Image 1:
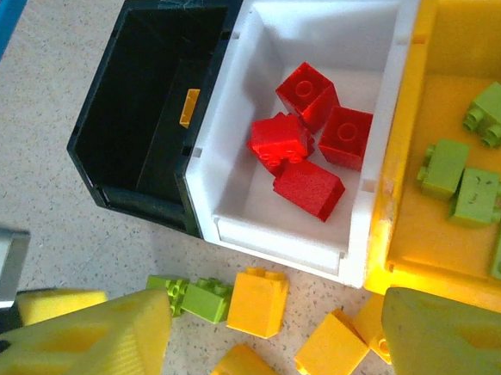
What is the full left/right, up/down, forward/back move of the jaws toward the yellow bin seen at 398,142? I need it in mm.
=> Right by 67 millimeters / up by 11 millimeters / forward by 103 millimeters
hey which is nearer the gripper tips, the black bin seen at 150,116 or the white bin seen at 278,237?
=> The white bin
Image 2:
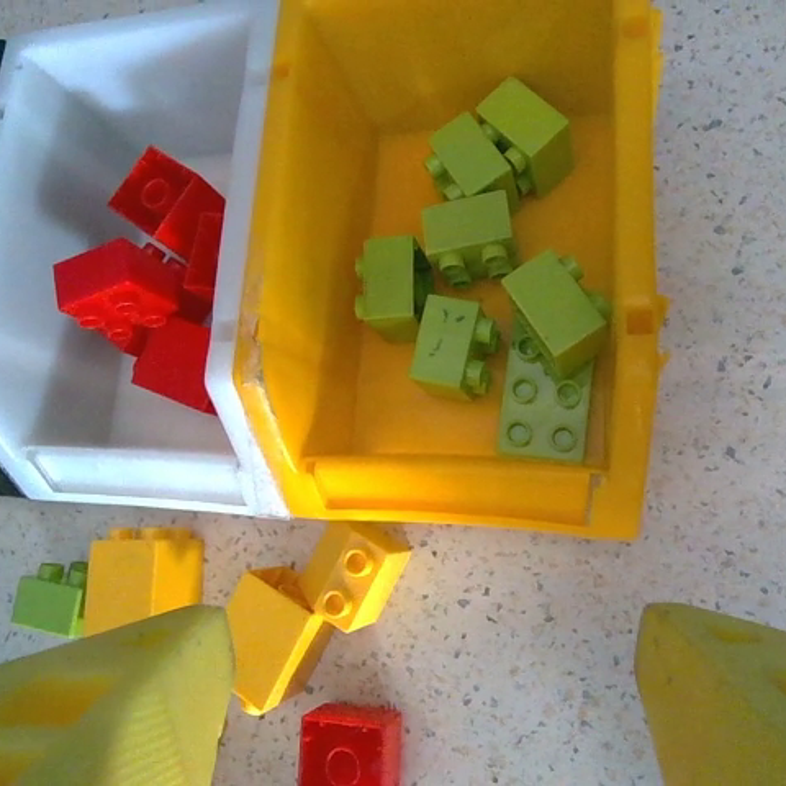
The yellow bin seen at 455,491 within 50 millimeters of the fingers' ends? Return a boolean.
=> False
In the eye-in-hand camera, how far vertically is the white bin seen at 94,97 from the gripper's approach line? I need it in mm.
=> Up by 68 millimeters
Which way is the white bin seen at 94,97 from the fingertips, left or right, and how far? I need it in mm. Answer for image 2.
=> Left by 142 millimeters
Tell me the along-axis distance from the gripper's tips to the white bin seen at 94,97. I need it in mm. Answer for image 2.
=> About 229 millimeters
